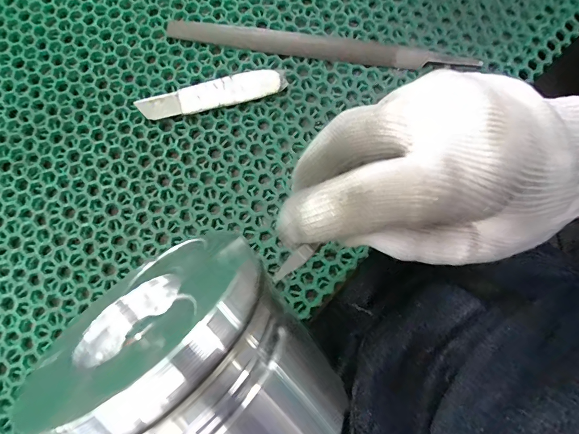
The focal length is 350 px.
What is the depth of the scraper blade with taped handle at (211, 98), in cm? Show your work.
Endpoints: (140, 112), (285, 76)
Actual size ≈ 11.3 cm
Size in the image = √((285 − 140)² + (112 − 76)²) = 149 px
Distance = focal length × actual size / size in the image = 350 × 11.3 / 149 = 26.5 cm
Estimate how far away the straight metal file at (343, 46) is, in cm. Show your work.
Endpoints: (166, 28), (481, 66)
Actual size ≈ 25.1 cm
Size in the image = √((481 − 166)² + (66 − 28)²) = 317 px
Distance = focal length × actual size / size in the image = 350 × 25.1 / 317 = 27.7 cm
